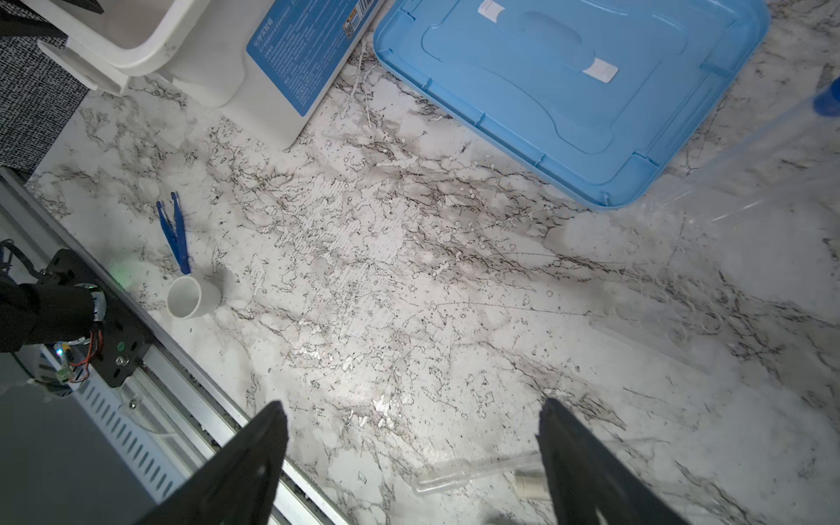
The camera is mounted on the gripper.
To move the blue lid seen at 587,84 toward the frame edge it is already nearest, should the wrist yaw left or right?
Left.

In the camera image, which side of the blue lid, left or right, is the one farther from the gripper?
Right.

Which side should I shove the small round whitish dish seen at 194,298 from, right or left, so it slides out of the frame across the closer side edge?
Right.

